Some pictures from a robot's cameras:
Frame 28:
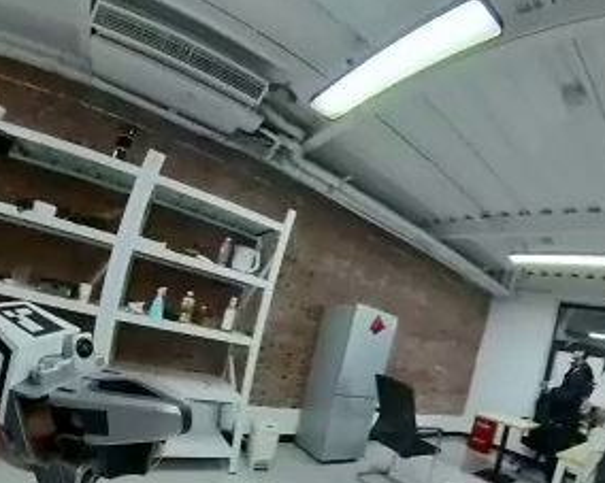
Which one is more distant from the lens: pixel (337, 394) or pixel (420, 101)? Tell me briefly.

pixel (337, 394)

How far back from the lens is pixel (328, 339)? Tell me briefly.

It's about 3.1 m away.

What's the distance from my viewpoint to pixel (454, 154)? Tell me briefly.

It's 2.6 m away.

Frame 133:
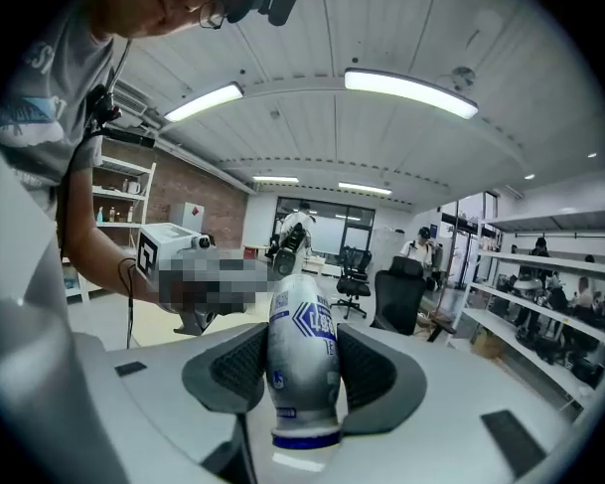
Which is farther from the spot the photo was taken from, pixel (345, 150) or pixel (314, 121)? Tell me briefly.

Pixel (345, 150) is deeper.

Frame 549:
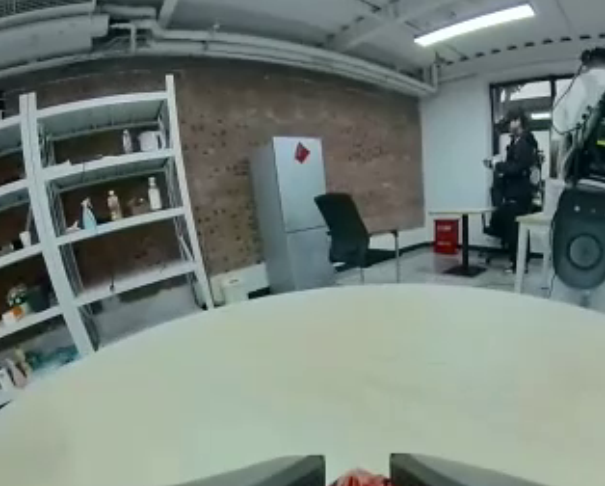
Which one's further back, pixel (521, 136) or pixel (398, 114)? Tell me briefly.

Pixel (398, 114) is further away.

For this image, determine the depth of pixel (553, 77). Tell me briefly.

Maybe 2.9 m.

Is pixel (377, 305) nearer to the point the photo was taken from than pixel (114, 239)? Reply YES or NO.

YES

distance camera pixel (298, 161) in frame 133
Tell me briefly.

3.3 m.

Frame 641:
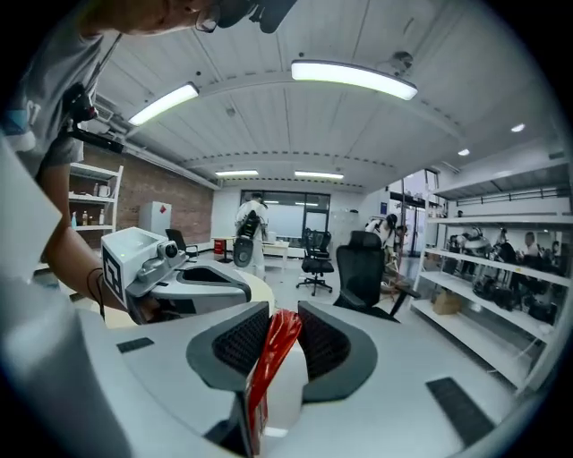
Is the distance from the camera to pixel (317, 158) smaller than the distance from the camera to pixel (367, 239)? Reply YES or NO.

NO

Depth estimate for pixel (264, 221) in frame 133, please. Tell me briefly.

Around 5.5 m.

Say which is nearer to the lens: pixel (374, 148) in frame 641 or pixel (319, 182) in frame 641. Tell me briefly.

I'd say pixel (374, 148) in frame 641.

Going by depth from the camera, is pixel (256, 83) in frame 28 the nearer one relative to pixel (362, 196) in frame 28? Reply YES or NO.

YES

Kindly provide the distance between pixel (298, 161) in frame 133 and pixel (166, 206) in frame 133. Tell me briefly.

Estimated: 3.1 m.

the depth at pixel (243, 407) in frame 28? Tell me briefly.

It's about 2.3 m away.

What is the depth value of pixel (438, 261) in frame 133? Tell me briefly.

Roughly 4.1 m.

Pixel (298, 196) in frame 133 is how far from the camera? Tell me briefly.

Roughly 5.3 m.

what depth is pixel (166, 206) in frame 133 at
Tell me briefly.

Depth: 2.5 m.

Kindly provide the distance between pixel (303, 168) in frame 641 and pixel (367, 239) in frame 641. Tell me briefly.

Roughly 3.4 m in a straight line.

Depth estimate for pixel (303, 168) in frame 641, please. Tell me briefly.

Around 3.9 m.

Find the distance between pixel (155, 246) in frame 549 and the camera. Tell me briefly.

Roughly 2.7 m.

